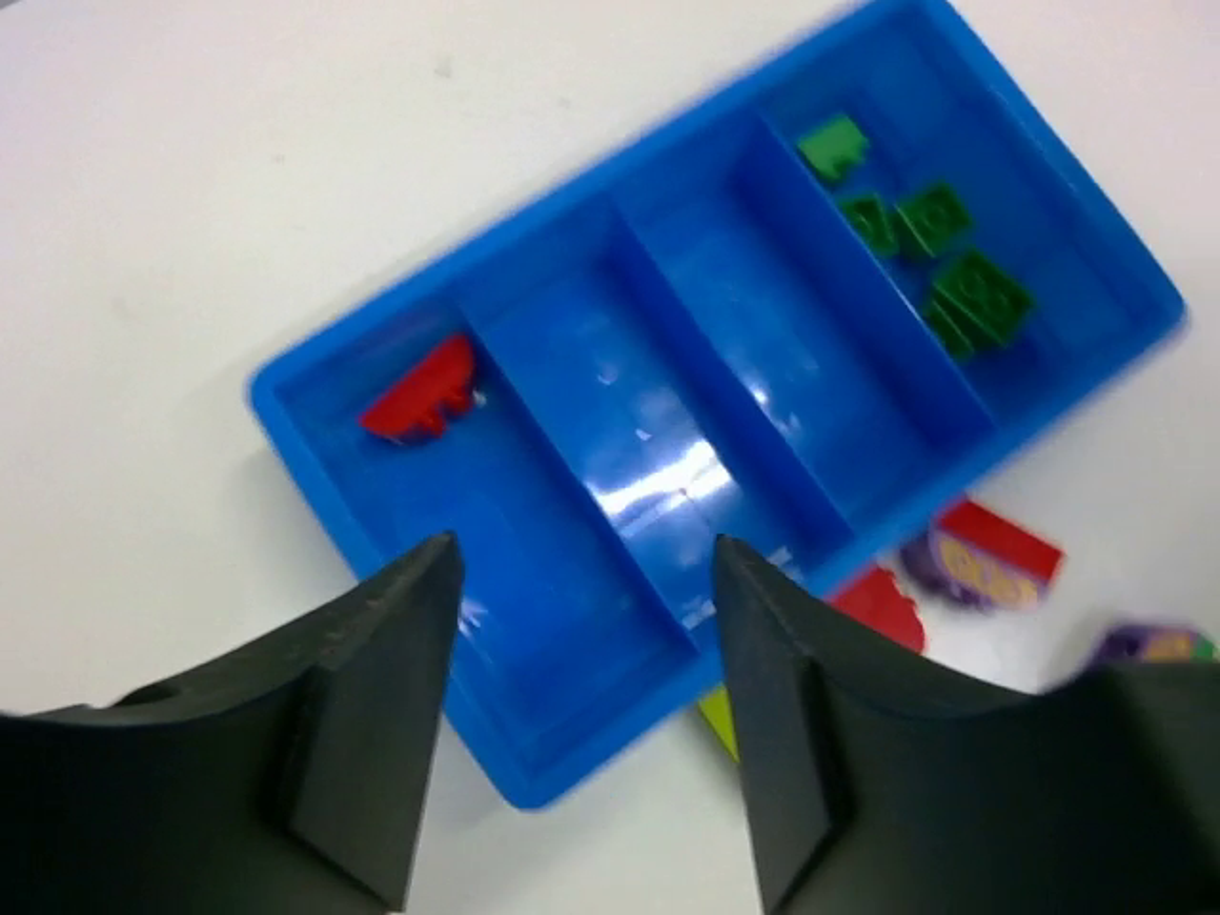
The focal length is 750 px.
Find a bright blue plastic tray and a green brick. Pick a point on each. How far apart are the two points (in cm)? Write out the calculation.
Bright blue plastic tray: at (706, 363), depth: about 35.4 cm
Green brick: at (832, 151), depth: about 37.1 cm
Gap across the image: about 12.6 cm
Depth gap = 37.1 - 35.4 = 1.7 cm
Distance = sqrt(gap across the image^2 + depth gap^2) = sqrt(12.6^2 + 1.7^2) = 12.7 cm
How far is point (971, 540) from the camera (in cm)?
34.9
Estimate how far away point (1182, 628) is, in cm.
35.1
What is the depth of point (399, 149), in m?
0.392
